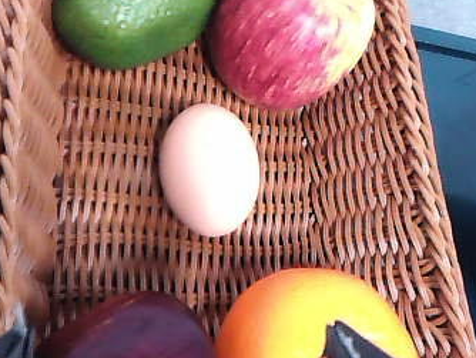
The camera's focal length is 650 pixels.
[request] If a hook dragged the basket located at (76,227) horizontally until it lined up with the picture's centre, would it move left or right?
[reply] right
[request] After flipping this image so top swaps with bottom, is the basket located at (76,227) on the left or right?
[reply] left
